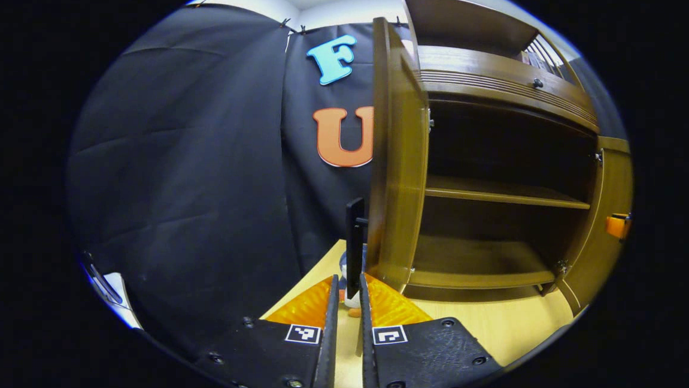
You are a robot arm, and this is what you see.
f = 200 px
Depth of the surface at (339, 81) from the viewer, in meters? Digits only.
0.697
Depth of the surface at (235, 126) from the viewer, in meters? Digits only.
0.576
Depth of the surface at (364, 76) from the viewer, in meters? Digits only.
0.667
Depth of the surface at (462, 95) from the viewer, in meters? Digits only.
0.261
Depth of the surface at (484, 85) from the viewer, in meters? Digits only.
0.234
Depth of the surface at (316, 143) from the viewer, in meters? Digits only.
0.788
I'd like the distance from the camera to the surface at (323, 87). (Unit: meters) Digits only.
0.724
